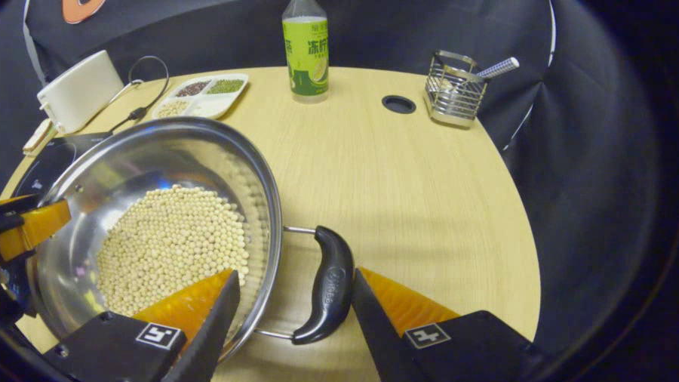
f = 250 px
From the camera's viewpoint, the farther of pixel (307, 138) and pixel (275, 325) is pixel (307, 138).
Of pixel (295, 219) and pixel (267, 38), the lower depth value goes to pixel (295, 219).
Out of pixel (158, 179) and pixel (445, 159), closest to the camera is pixel (158, 179).
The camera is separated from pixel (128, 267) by 16 cm.
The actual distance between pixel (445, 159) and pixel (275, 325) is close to 28 cm.
